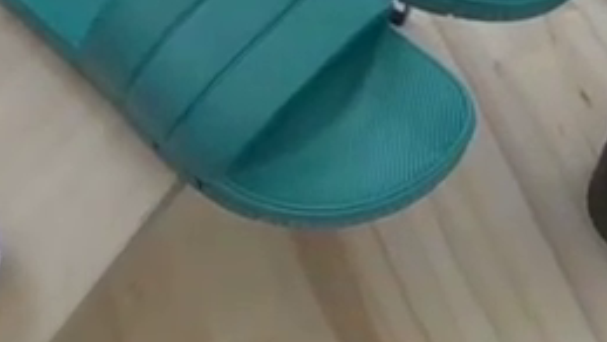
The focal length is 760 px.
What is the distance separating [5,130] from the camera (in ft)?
1.06

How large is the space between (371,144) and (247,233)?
0.18 meters

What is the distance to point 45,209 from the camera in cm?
30.8

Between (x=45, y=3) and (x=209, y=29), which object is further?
(x=45, y=3)

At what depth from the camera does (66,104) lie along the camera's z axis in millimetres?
332

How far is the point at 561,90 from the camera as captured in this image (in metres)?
0.52

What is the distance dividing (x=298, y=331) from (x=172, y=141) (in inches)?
7.33

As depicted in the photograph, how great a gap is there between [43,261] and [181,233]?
16.9 centimetres

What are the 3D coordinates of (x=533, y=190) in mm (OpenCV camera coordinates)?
(138, 14, 488)

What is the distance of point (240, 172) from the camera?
29.3 cm

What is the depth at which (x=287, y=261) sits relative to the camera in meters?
0.46

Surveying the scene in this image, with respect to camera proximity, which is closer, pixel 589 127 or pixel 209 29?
pixel 209 29

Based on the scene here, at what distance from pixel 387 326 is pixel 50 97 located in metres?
0.23

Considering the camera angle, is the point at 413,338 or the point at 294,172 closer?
the point at 294,172

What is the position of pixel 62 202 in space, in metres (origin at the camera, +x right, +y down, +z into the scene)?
(-0.101, 0.013, 0.310)

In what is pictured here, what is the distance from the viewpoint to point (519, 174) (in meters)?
0.49

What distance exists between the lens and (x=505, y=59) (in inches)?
20.96

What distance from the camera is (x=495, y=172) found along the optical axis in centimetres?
49.3

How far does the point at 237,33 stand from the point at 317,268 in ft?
0.68

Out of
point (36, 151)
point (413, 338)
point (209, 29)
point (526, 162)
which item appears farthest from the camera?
point (526, 162)

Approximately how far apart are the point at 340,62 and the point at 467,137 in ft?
0.19

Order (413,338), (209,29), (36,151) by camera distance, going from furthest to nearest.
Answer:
(413,338) > (36,151) > (209,29)

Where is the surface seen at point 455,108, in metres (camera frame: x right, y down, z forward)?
(0.058, -0.023, 0.310)
